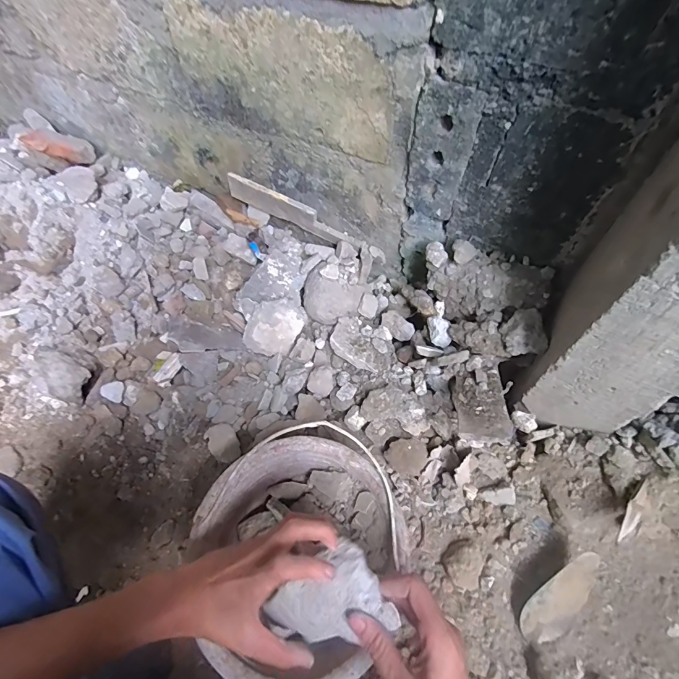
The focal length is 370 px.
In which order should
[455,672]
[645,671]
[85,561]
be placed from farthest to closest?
[85,561] > [645,671] > [455,672]

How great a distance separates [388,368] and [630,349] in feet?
1.071

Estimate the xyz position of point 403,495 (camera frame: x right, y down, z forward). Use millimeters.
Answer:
(98, 238, 570)

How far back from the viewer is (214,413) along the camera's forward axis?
0.637 m

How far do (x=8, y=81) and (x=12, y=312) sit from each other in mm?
611

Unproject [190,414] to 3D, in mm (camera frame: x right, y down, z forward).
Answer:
(-266, 134, 664)

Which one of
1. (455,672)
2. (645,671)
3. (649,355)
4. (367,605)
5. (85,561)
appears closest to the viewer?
(455,672)

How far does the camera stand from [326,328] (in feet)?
2.239

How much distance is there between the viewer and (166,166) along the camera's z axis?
0.809 m

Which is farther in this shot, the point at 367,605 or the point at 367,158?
the point at 367,158

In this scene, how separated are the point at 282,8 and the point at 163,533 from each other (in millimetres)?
752

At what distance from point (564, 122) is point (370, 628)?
0.523 meters

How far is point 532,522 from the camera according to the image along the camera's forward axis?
514 mm

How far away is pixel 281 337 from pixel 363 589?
0.436 m

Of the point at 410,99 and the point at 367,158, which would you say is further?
the point at 367,158

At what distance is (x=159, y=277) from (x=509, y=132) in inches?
24.82

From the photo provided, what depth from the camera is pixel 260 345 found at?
2.187 feet

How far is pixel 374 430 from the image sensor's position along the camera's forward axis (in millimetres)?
588

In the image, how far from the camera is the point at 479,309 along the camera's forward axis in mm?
571

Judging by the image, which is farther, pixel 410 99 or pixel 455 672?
pixel 410 99

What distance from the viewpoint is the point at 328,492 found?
481 millimetres

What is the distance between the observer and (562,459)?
53.1cm

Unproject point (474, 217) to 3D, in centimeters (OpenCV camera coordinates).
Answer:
(19.4, -17.6, 53.5)
